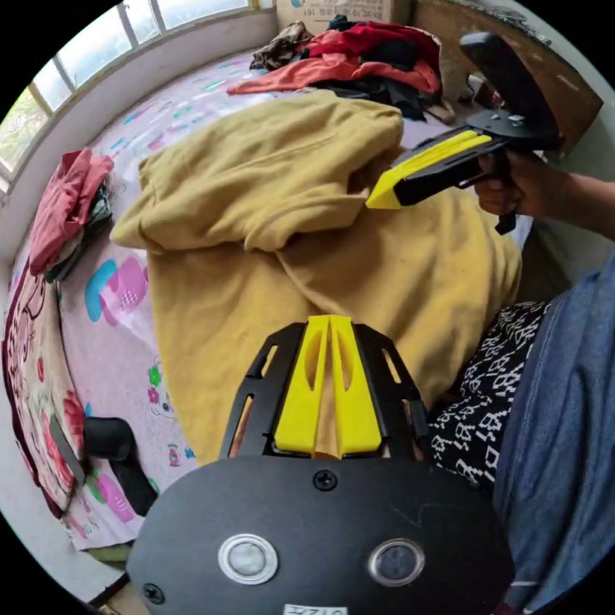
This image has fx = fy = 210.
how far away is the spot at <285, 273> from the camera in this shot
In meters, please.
0.244 m
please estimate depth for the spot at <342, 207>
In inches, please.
8.3 in
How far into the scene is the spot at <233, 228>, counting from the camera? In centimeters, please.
23.9 cm
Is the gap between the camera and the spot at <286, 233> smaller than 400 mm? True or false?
True
